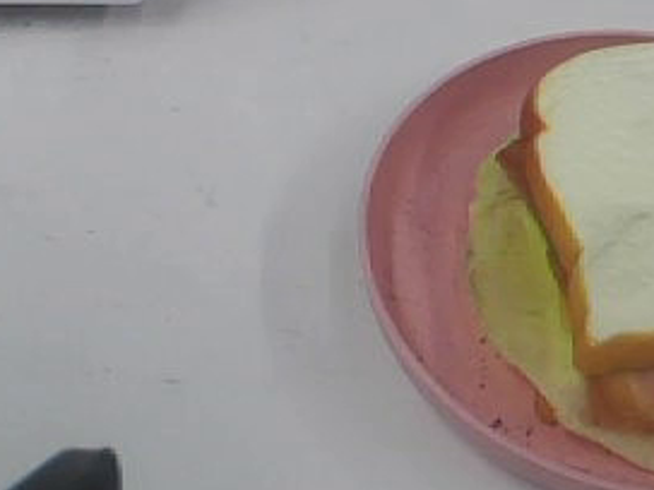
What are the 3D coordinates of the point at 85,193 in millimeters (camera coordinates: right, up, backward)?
(-92, 20, -480)

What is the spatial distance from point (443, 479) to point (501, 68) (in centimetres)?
17.0

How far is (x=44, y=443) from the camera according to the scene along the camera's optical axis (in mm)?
412

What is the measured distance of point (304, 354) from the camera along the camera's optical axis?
42.7 centimetres

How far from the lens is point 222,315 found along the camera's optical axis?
0.439m

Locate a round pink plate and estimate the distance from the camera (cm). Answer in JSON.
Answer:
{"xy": [419, 212], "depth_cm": 45.0}

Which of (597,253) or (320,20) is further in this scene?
(320,20)

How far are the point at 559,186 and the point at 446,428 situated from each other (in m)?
0.091

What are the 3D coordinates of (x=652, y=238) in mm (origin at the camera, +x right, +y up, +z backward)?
(106, 2, -383)

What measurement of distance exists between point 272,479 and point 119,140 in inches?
6.59

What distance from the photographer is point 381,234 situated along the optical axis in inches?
17.02

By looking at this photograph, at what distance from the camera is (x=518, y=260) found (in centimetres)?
41.4

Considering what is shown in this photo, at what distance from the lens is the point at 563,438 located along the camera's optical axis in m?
0.391

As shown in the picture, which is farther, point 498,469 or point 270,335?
point 270,335

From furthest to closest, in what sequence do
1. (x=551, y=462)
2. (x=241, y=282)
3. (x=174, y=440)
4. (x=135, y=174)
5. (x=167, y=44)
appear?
(x=167, y=44) → (x=135, y=174) → (x=241, y=282) → (x=174, y=440) → (x=551, y=462)

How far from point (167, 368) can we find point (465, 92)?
15.5 cm

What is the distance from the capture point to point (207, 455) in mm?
405

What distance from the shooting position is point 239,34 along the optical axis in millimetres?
533
